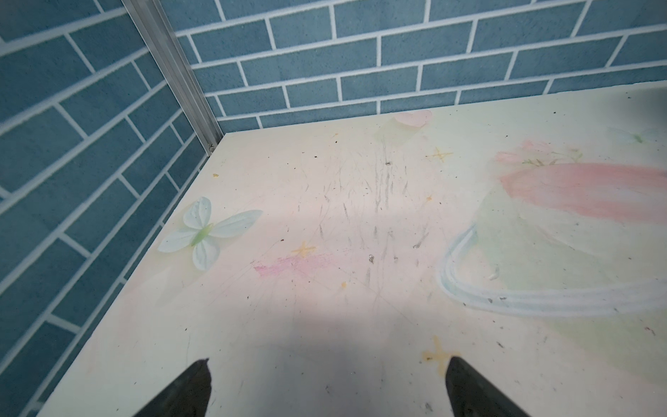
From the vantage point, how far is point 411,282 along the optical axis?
0.619 feet

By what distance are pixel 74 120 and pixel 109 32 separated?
0.412 feet

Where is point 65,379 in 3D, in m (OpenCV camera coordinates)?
(-0.214, 0.127, 0.178)

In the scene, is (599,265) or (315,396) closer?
(315,396)

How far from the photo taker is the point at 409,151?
1.002ft

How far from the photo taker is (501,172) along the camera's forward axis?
0.258 metres

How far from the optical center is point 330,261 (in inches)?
8.38

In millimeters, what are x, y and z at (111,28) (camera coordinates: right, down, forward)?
(-281, -212, 309)

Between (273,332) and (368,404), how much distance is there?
0.263 feet

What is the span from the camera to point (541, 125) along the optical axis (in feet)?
0.994

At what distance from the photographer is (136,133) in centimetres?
32.7

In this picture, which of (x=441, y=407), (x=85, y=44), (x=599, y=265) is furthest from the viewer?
(x=85, y=44)

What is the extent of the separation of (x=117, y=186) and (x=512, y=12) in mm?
538

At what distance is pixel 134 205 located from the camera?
1.032 feet

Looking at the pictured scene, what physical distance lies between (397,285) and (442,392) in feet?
0.226

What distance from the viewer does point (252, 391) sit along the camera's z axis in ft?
0.498

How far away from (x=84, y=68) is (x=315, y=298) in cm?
35.7

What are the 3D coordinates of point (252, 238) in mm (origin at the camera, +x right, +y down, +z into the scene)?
(-85, 30, 247)

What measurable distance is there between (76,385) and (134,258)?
163 mm

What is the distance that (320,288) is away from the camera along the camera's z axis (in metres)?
0.196

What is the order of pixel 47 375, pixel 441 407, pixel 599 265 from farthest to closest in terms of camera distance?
pixel 47 375 → pixel 599 265 → pixel 441 407

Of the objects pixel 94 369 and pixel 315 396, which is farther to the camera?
pixel 94 369

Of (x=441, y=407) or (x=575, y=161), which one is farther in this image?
(x=575, y=161)
